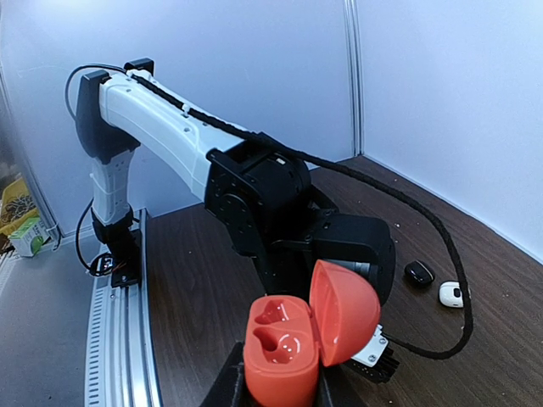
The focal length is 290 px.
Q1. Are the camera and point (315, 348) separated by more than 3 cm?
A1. Yes

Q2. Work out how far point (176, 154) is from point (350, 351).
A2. Just about 22 cm.

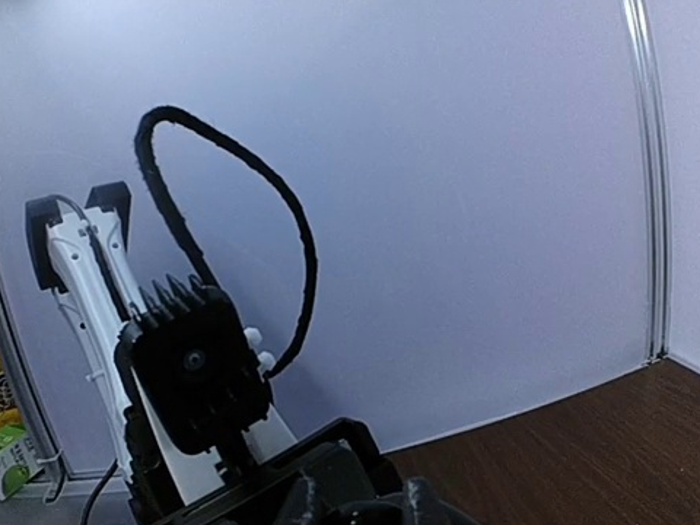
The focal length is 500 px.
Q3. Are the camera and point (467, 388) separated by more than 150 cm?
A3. No

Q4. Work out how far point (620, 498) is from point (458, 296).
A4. Just about 35 cm.

